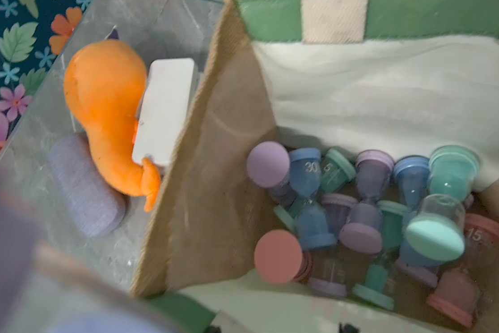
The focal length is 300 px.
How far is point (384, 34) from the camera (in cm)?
17.9
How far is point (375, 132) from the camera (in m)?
0.297
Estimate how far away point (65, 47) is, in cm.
54.6
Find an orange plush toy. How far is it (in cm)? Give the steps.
Location: (107, 74)
Opposite edges: (100, 41), (119, 191)
Size in the image = √((119 - 100)² + (191 - 41)²) = 151 px
Actual size ≈ 18.7 cm
Distance from the camera = focal length · actual size / size in the image = 300 · 18.7 / 151 = 37.2 cm
